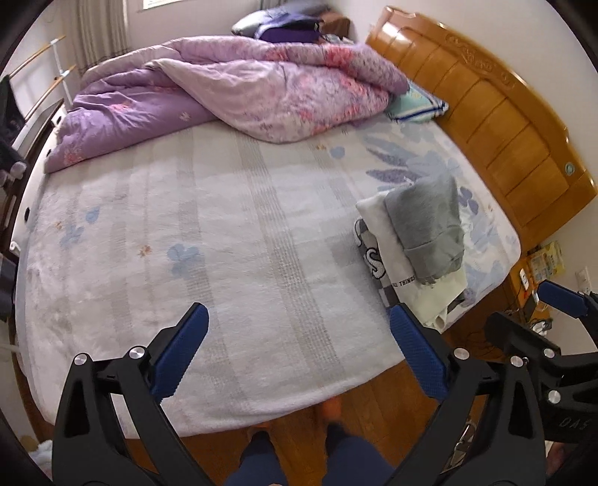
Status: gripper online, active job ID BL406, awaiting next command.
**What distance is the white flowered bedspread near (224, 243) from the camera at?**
19.2 in

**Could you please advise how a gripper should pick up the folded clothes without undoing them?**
Support the stack from underneath.

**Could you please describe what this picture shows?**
It shows a bedroom seen from above a bed with a wooden headboard, with a bunched-up floral quilt at the far side, a small stack of folded clothes near the headboard, and dark gripper jaws in the foreground.

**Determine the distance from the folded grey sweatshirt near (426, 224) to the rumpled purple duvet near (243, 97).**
24.9 in

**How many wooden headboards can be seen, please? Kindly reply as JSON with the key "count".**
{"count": 1}

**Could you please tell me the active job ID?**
BL406

